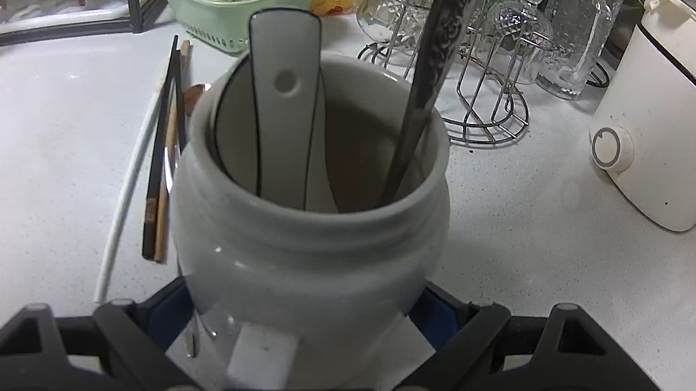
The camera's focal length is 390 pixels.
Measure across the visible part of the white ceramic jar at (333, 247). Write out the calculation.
Actual span ~ 6.4 cm
Endpoints: (172, 216), (434, 267)
Span in the image = sqrt((434 - 172)**2 + (267 - 216)**2) = 267 px
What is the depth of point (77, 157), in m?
0.250
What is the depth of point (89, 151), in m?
0.255
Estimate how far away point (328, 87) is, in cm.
11.0
